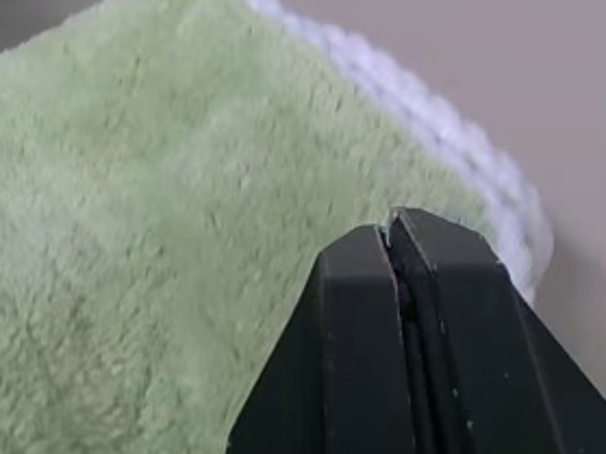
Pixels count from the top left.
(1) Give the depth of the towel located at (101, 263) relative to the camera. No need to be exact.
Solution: 144 millimeters
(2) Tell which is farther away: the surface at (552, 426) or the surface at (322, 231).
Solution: the surface at (322, 231)
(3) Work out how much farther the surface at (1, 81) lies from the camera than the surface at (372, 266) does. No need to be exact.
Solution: 116 millimeters
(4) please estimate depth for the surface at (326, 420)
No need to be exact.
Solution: 63 millimeters
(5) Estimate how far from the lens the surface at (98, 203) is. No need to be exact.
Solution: 162 millimeters
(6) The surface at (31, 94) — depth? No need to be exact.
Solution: 189 millimeters
